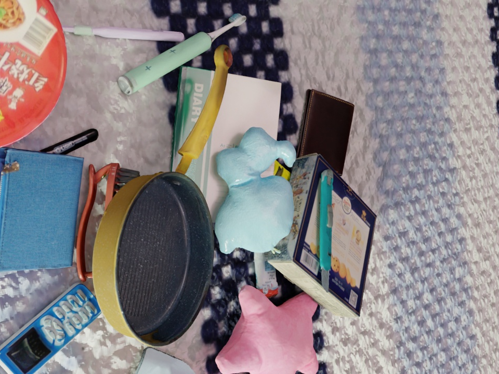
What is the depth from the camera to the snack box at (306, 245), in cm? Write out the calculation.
Edge pixels: (298, 158), (358, 315)
Real span across the line of sight ≈ 25.2 cm
Span in the image = √((358 − 298)² + (315 − 158)²) = 168 px
Focal length ≈ 480 px
Distance from the camera = focal length × real span ÷ span in the image = 480 × 25.2 ÷ 168 = 72.0 cm
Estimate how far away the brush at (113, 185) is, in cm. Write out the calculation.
Edge pixels: (133, 169), (81, 281)
Real span across the line of sight ≈ 14.7 cm
Span in the image = √((133 − 81)² + (281 − 169)²) = 123 px
Distance from the camera = focal length × real span ÷ span in the image = 480 × 14.7 ÷ 123 = 57.4 cm
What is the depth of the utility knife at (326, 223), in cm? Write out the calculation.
Edge pixels: (326, 169), (324, 289)
Real span across the line of sight ≈ 16.8 cm
Span in the image = √((326 − 324)² + (289 − 169)²) = 120 px
Distance from the camera = focal length × real span ÷ span in the image = 480 × 16.8 ÷ 120 = 67.2 cm
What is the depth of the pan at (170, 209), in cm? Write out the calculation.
Edge pixels: (215, 51), (190, 325)
Real span across the line of sight ≈ 32.3 cm
Span in the image = √((215 − 190)² + (325 − 51)²) = 275 px
Distance from the camera = focal length × real span ÷ span in the image = 480 × 32.3 ÷ 275 = 56.4 cm
